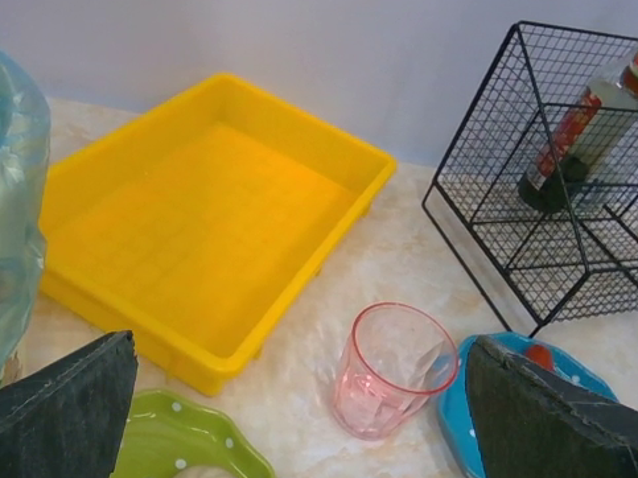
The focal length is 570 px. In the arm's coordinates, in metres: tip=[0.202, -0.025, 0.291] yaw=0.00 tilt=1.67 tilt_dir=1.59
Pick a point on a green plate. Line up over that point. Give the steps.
Green plate: at (181, 435)
Spot straight below the gripper: below the picture
Gap right in the picture ~ -0.018 m
Gap up in the picture ~ 0.125 m
Picture right, in the arm's axes = (cos(yaw), sin(yaw)) = (cos(0.00), sin(0.00)) = (1.000, 0.000)
Picture up, in the arm's axes = (-sin(yaw), cos(yaw)) = (0.000, 1.000)
Move = gap right * picture right + gap up * picture up = -0.018 * (1.000, 0.000) + 0.125 * (0.000, 1.000) = (-0.018, 0.125) m
New position = tip + move = (0.202, -0.025) + (-0.018, 0.125) = (0.184, 0.100) m
Distance to move = sqrt((-0.018)**2 + 0.125**2) = 0.126 m
Lined up before moving (within 0.02 m)? 0.126 >= 0.02, so no
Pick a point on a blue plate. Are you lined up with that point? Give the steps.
Blue plate: at (455, 417)
Spot straight below the gripper: below the picture
Gap right in the picture ~ 0.208 m
Gap up in the picture ~ 0.173 m
Picture right, in the arm's axes = (cos(yaw), sin(yaw)) = (cos(0.00), sin(0.00)) = (1.000, 0.000)
Picture up, in the arm's axes = (-sin(yaw), cos(yaw)) = (0.000, 1.000)
Move = gap right * picture right + gap up * picture up = 0.208 * (1.000, 0.000) + 0.173 * (0.000, 1.000) = (0.208, 0.173) m
New position = tip + move = (0.202, -0.025) + (0.208, 0.173) = (0.410, 0.148) m
Distance to move = sqrt(0.208**2 + 0.173**2) = 0.271 m
Lined up (within 0.02 m)? 0.271 >= 0.02, so no
